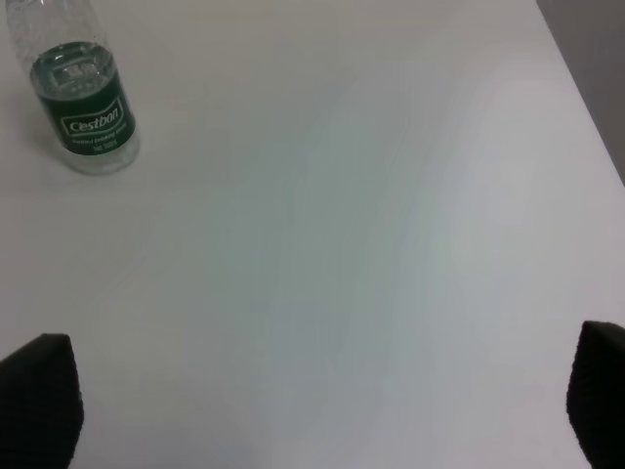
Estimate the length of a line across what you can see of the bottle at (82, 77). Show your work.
Physical span ~ 4.9 cm
Opposite edges: (37, 94), (116, 65)
Span in pixels = sqrt((116 - 37)**2 + (94 - 65)**2) = 84 px
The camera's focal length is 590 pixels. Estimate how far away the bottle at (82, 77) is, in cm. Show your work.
Depth = focal length * physical span / span in pixels = 590 * 4.9 / 84 = 34.4 cm
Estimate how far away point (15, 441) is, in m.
0.096
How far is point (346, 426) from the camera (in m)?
0.317
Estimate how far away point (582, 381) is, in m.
0.118
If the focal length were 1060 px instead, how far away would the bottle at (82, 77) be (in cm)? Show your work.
Depth = focal length * physical span / span in pixels = 1060 * 4.9 / 84 = 61.8 cm
